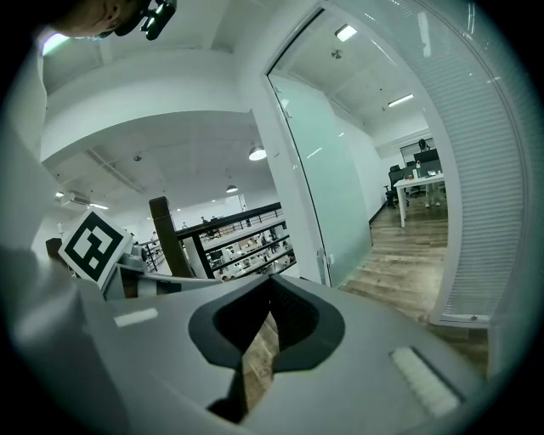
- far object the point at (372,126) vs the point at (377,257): the point at (372,126)
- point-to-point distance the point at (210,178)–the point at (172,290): 17.5 ft
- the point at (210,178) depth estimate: 15.4 ft
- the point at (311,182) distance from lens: 3.5 ft
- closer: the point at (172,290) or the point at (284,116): the point at (172,290)
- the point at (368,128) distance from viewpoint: 11.5 ft
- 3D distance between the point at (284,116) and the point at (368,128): 15.4 ft
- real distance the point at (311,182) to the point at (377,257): 4.3 ft
